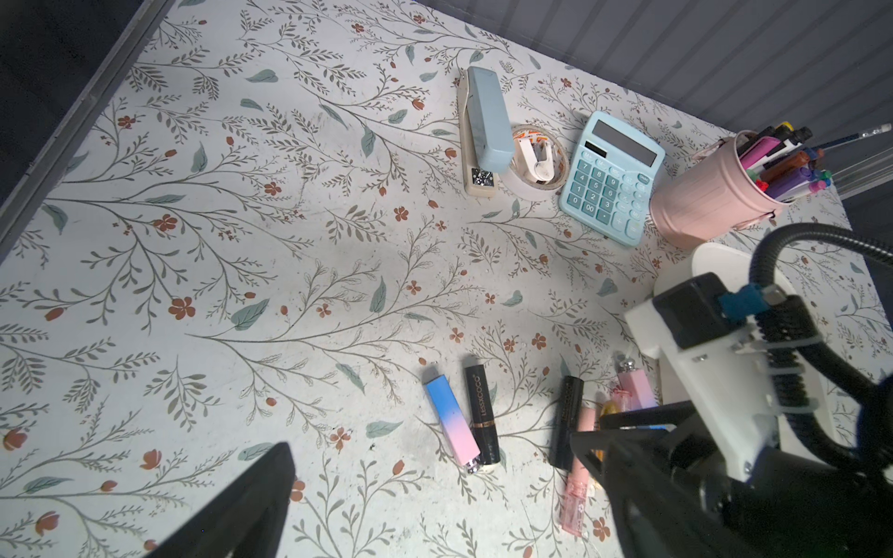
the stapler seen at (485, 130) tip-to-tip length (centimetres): 14.2
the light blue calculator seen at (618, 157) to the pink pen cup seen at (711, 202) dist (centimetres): 11.9
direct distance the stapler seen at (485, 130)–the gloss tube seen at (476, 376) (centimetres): 23.1
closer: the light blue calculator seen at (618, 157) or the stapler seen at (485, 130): stapler
